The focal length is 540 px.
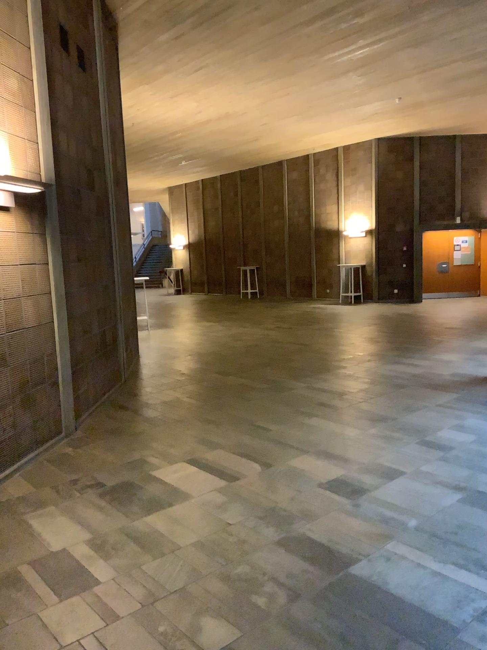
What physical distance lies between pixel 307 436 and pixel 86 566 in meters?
2.29

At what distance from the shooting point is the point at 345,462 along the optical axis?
4.02 m

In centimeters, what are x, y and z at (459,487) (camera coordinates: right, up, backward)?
(141, -110, -351)

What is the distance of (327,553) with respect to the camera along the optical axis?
2807mm

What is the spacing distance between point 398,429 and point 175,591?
8.87 feet

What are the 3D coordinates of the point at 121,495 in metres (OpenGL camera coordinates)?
(-0.81, -1.18, -3.60)

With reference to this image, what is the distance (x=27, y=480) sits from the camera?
3906mm

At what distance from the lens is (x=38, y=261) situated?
4.43m

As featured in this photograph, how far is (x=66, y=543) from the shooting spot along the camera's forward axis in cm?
301

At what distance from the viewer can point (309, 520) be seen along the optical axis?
3.17m

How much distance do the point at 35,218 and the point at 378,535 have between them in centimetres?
347

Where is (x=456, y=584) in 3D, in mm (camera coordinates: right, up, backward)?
(999, -1241, -2514)

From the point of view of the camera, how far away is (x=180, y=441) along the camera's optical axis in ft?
15.1

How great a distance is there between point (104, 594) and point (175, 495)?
107 cm

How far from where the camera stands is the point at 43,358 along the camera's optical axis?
14.7ft

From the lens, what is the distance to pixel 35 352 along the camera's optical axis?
14.4ft
